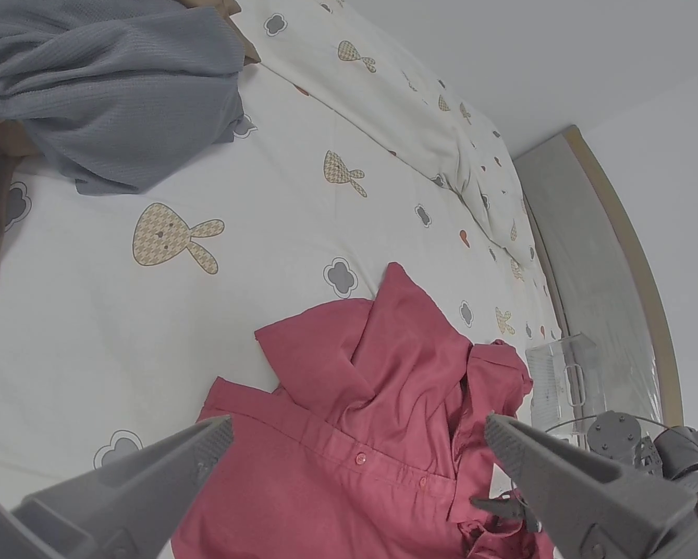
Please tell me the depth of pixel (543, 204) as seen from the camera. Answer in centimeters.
103.4 cm

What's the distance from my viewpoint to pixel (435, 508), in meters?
0.262 m

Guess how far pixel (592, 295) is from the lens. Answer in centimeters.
81.5 cm

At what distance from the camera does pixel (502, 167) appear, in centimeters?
82.6 cm

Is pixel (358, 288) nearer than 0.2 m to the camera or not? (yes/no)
No

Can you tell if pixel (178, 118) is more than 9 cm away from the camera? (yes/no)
Yes

